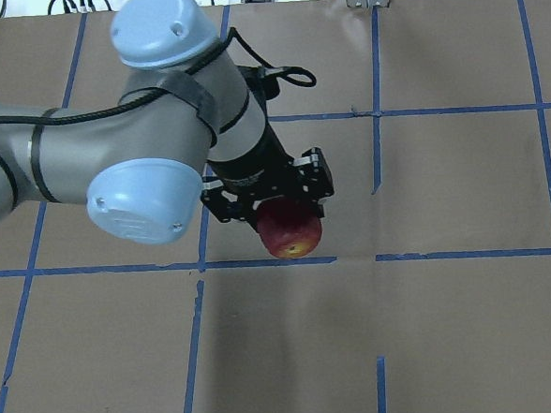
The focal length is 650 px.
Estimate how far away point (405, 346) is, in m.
0.831
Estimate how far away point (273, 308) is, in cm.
86.4
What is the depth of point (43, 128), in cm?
49.2
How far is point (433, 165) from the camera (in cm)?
94.1
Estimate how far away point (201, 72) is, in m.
0.516
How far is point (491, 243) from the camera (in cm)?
88.1
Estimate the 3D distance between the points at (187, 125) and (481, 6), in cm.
71.6
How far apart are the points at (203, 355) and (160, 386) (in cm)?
6.6
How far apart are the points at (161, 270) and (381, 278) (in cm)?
30.5
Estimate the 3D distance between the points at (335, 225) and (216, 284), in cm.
18.2
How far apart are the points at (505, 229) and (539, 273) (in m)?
0.077
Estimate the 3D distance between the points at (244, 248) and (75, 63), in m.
0.457
